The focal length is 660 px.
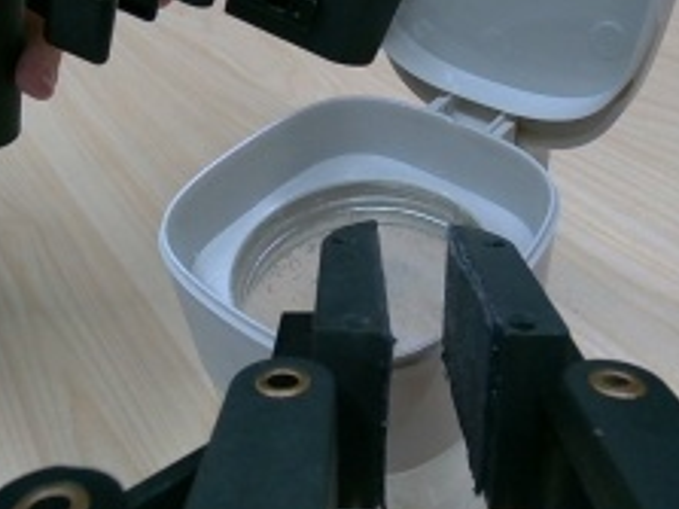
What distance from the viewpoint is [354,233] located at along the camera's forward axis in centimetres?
10.9

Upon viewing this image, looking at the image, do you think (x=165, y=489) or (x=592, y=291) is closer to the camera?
(x=165, y=489)

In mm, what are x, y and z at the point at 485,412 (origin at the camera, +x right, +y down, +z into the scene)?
(17, 18, 77)

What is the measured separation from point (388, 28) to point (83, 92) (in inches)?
10.83

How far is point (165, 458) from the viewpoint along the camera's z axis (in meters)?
0.22

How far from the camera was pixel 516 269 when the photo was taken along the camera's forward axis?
3.56 inches

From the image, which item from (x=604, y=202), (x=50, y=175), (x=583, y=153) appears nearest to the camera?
(x=604, y=202)

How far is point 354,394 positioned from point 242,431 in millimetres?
16

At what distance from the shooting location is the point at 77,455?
22.1 centimetres

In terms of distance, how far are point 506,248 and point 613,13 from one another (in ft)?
0.22

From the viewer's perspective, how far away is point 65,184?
32.6 centimetres

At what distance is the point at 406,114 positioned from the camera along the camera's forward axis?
0.529 feet

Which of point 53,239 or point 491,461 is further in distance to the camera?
point 53,239

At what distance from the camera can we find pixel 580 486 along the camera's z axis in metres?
0.07

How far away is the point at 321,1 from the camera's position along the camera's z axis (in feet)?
0.50

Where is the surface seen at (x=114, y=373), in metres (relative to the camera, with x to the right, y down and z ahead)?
(-0.082, 0.043, 0.243)

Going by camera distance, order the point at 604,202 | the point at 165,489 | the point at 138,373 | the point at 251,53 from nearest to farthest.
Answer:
1. the point at 165,489
2. the point at 138,373
3. the point at 604,202
4. the point at 251,53

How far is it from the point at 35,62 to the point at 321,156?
98 mm

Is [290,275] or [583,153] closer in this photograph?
[290,275]

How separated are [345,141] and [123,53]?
11.87 inches

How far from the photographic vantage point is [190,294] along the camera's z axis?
110 millimetres

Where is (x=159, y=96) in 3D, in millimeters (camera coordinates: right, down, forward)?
(-102, -90, 376)
